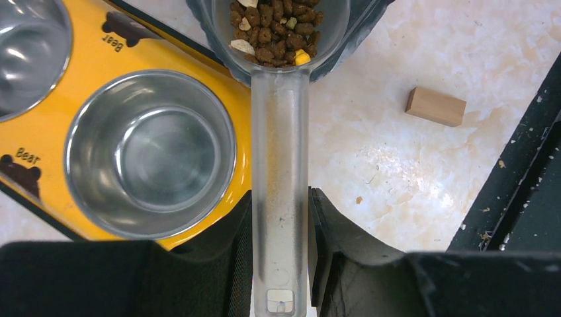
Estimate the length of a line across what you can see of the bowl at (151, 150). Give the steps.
Actual span ~ 13.8 cm
Edge pixels: (65, 154), (235, 154)
Span in the image = 235 - 65 = 170 px
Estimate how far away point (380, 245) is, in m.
0.079
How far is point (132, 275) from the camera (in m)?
0.031
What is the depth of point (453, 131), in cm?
27.8
